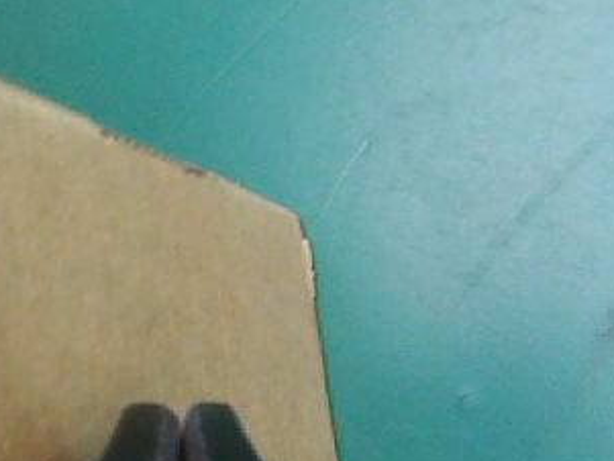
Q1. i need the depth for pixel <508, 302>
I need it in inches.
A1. 9.7

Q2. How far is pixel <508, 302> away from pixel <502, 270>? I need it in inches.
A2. 0.3

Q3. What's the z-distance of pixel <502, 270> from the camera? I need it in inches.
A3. 9.7

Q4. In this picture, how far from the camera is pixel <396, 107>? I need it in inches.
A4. 10.0

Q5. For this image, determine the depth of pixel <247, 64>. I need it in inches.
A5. 10.4

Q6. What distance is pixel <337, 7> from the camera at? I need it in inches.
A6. 10.2

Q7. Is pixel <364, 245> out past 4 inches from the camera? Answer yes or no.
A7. yes

